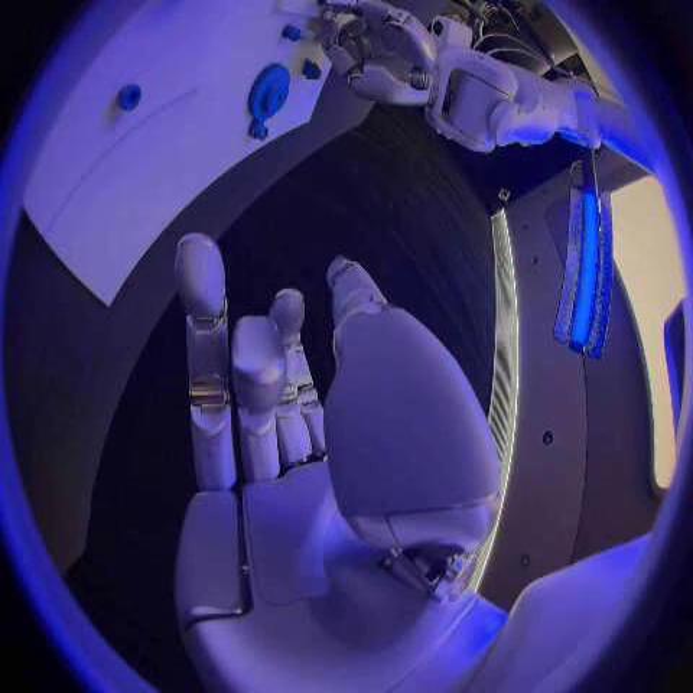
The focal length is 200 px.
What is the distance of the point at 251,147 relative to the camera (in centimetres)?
19.9

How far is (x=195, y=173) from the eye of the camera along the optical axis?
14.2 centimetres

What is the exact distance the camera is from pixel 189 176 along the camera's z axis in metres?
0.137

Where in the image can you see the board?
(143, 160)

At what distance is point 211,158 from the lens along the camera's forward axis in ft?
0.489

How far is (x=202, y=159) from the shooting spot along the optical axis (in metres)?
0.138
